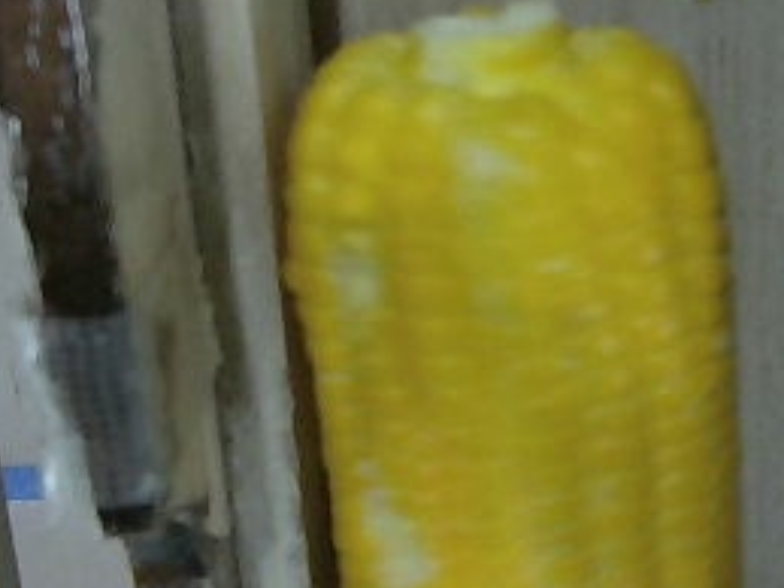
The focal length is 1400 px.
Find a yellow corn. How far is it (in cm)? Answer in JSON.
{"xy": [507, 240], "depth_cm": 15.3}
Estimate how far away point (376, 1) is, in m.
0.192
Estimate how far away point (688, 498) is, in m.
0.165
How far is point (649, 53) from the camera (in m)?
0.161
